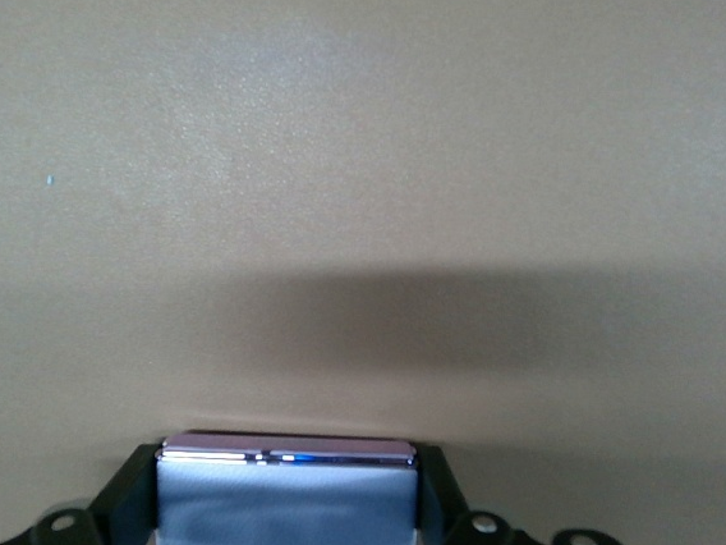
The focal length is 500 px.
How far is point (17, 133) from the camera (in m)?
0.143
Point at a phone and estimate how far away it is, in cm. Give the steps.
Location: (265, 512)
Edges: (159, 511), (416, 511)
Span in pixels = 416 - 159 = 257 px
Physical span ≈ 7.0 cm
Distance from the camera = focal length · physical span / span in pixels = 500 · 7.0 / 257 = 13.6 cm
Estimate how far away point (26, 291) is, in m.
0.147
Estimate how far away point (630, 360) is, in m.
0.140
